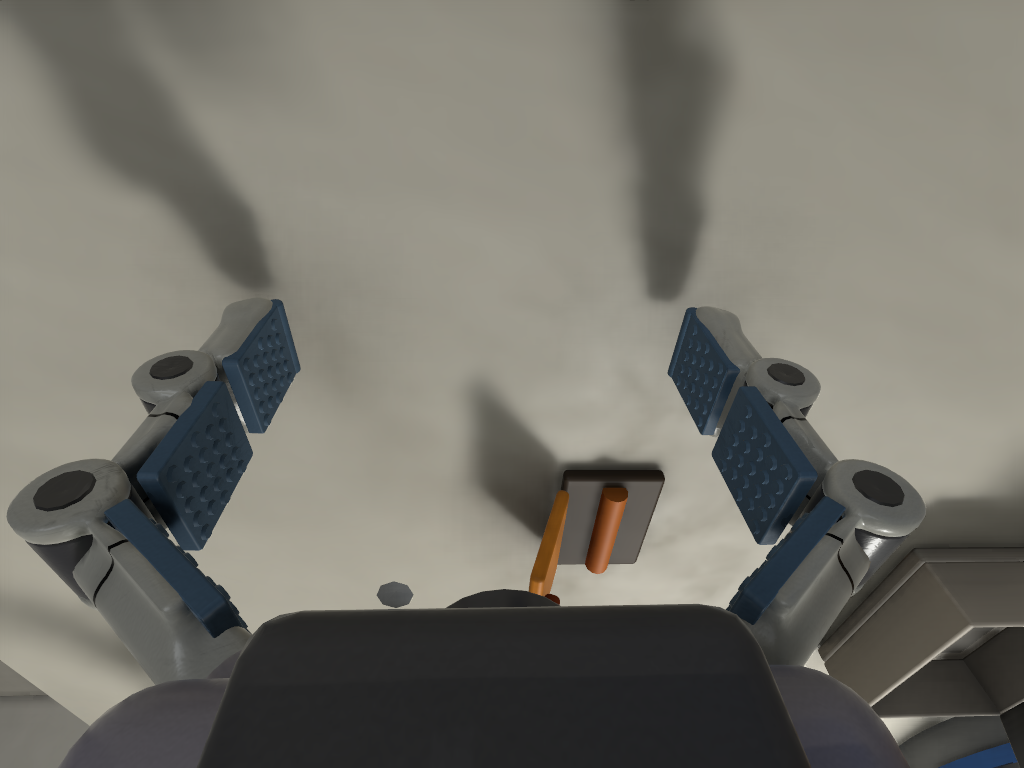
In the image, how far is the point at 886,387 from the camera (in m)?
0.175

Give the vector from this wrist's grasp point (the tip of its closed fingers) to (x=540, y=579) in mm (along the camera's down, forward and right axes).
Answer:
(77, 22, 16)

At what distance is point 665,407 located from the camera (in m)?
0.177

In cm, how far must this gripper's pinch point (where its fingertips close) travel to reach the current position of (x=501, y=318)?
1.5

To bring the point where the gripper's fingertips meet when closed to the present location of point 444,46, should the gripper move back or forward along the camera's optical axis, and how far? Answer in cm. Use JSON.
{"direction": "back", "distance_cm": 3.1}

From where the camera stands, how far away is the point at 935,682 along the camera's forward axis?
11.51 inches

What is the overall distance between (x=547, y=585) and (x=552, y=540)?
0.022 m

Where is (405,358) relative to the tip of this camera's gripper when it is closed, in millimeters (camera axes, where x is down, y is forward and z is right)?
(5, 21, -28)

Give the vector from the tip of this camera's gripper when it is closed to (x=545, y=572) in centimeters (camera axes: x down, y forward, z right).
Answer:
(7.5, 2.4, 1.8)

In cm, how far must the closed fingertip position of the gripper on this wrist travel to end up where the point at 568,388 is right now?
4.3

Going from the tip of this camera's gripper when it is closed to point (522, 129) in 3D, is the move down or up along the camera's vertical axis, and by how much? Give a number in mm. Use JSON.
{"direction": "up", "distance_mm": 48}

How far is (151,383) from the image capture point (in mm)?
99

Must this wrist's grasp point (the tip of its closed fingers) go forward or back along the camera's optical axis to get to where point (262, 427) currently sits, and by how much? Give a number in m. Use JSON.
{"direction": "back", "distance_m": 0.020}

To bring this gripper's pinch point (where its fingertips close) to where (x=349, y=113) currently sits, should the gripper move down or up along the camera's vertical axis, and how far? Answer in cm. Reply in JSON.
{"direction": "up", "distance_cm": 5.0}

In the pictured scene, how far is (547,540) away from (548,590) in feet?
0.121

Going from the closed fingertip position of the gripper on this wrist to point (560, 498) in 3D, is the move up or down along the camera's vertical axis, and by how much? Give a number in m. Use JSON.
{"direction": "down", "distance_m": 0.056}

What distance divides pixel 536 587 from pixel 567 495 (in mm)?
38

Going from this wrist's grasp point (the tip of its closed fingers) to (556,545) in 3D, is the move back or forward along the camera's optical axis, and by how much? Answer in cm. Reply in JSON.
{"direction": "forward", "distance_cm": 4.0}

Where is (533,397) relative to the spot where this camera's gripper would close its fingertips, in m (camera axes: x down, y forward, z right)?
(0.018, 0.033, 0.014)

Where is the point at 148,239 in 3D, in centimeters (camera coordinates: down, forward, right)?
(-3.9, 13.3, -9.7)
